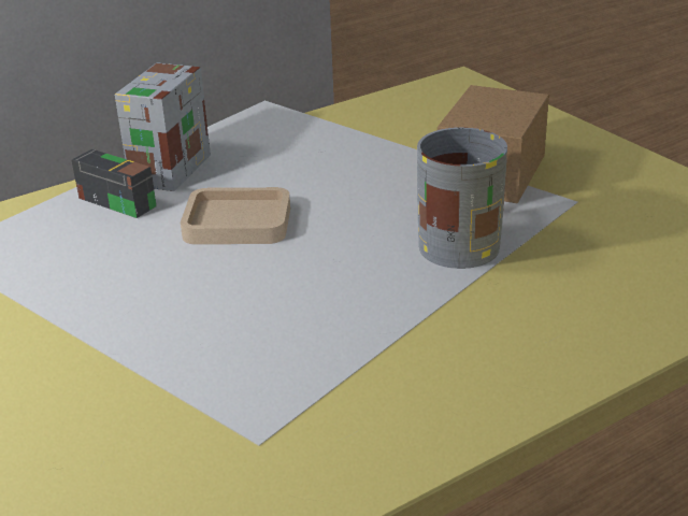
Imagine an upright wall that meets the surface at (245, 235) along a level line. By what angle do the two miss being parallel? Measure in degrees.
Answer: Roughly 0°.
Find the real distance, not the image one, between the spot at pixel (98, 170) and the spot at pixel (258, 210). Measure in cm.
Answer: Roughly 15.7 cm.
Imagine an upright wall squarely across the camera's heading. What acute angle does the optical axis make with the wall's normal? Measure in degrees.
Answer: Roughly 32°.
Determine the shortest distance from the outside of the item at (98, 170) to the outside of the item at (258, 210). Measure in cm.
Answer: Roughly 3.6 cm.
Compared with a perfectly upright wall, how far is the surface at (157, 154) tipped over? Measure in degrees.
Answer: Roughly 0°.
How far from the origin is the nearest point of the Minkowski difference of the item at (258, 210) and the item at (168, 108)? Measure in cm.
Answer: Roughly 3.9 cm.
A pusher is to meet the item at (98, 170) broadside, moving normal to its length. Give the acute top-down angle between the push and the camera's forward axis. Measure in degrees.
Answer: Roughly 34°.
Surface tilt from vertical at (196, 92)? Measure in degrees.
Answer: Roughly 0°.
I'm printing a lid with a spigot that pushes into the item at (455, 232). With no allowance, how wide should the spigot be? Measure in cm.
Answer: Roughly 7.0 cm.
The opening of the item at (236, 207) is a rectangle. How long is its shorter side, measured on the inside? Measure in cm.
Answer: Roughly 6.6 cm.
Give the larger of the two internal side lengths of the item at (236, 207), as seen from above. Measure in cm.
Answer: Roughly 8.3 cm.
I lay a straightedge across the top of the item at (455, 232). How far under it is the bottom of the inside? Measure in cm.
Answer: Roughly 9.1 cm.
